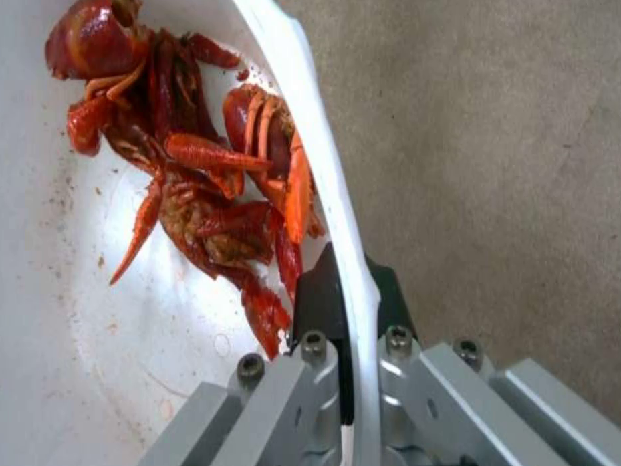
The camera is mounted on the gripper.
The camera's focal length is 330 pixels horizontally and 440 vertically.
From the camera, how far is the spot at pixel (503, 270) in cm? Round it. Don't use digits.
sixty-seven centimetres
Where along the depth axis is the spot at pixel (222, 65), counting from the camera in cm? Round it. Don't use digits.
seventeen centimetres
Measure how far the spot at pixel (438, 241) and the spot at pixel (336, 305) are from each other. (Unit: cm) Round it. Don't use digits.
sixty-six centimetres
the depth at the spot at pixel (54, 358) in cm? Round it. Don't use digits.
twenty centimetres
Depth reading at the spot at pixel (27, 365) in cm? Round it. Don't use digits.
nineteen centimetres
